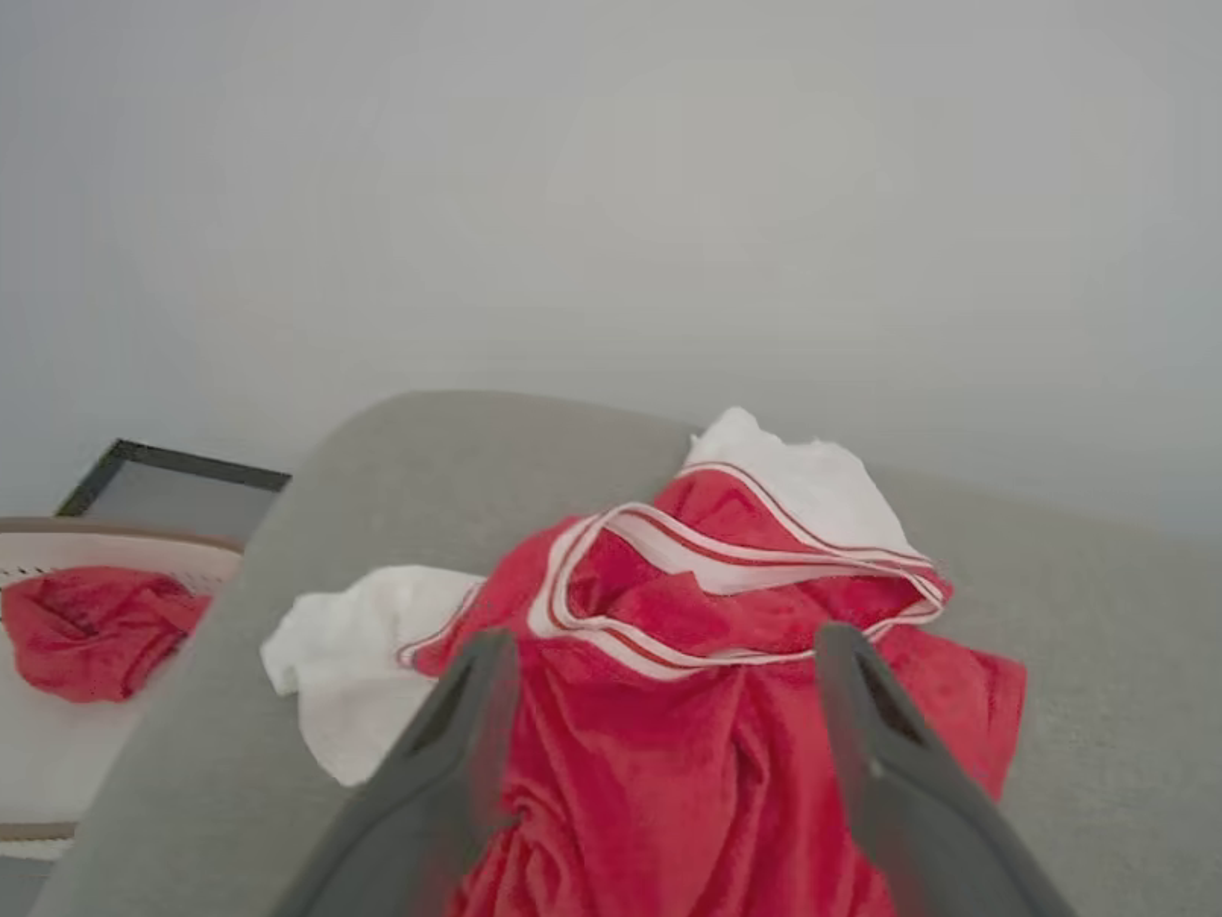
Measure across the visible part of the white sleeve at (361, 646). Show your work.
Real size ~ 8.2 cm
Edges: (302, 732), (416, 567)
Size in the image = sqrt((416 - 302)**2 + (732 - 567)**2) = 201 px
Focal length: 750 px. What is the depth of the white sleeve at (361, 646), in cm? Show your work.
Distance from the camera = focal length * real size / size in the image = 750 * 8.2 / 201 = 30.6 cm
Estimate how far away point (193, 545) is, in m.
0.599
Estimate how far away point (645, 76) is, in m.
0.423
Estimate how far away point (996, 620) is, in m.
0.368
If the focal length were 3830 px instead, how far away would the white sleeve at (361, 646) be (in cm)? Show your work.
Distance from the camera = focal length * real size / size in the image = 3830 * 8.2 / 201 = 156.2 cm
